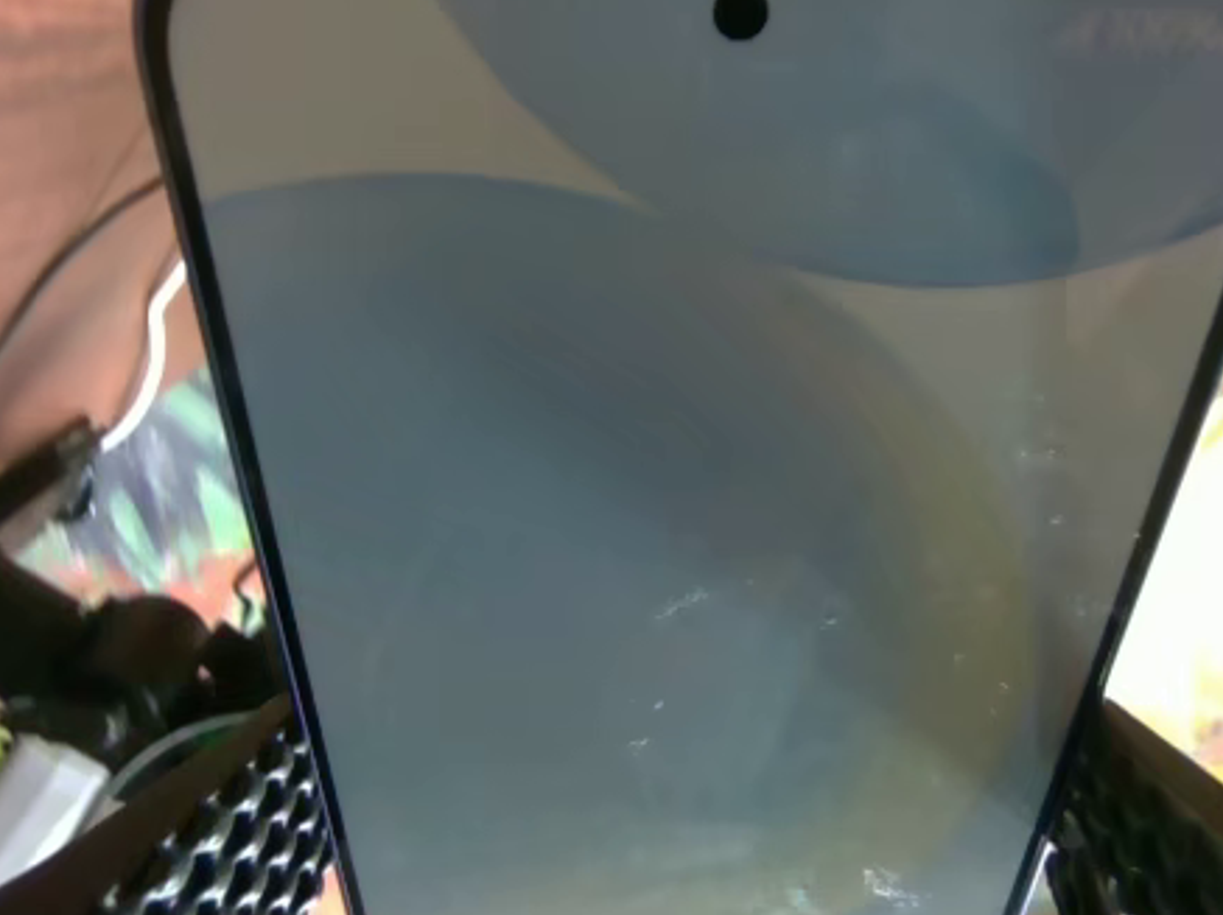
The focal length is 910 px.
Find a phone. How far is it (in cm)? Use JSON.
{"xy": [723, 230], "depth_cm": 6.4}
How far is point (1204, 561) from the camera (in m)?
1.11
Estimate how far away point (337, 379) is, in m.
0.07
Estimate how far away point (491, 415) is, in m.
0.07
